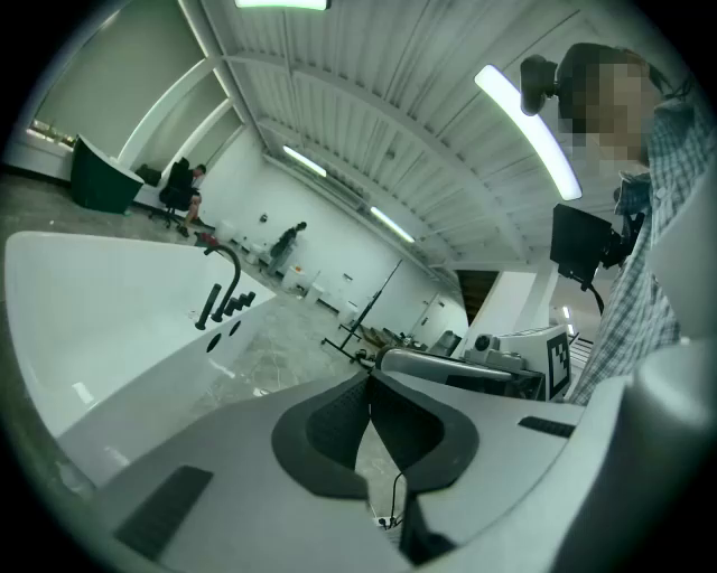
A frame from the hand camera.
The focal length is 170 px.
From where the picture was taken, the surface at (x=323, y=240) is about 4.74 m away.
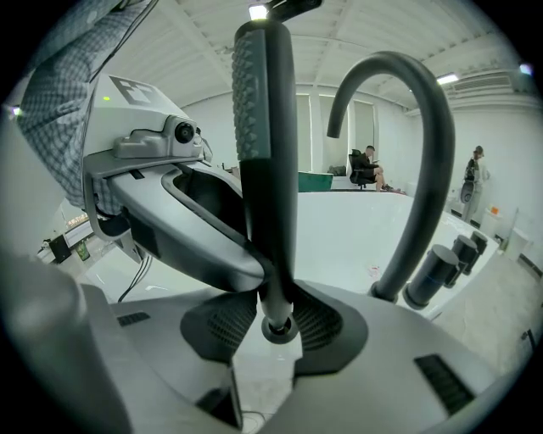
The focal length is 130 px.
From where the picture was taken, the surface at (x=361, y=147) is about 2.85 m away.
